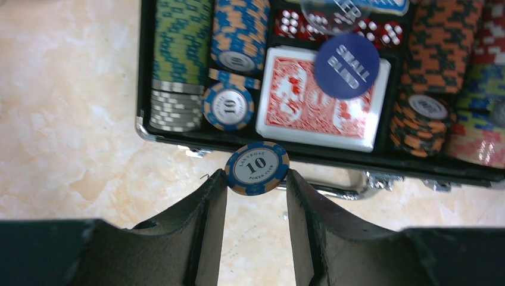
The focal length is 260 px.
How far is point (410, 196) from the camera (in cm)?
23.5
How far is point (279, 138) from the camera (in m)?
0.205
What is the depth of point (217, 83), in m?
0.202
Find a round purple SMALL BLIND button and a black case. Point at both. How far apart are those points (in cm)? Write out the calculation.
Round purple SMALL BLIND button: pixel (346, 65), depth ≈ 18.8 cm
Black case: pixel (442, 169), depth ≈ 18.7 cm
Gap in the image plane ≈ 10.4 cm
Depth gap = 18.8 - 18.7 = 0.1 cm
Straight-line distance = √(gap in the image plane² + depth gap²) = √(10.4² + 0.1²) = 10.4 cm
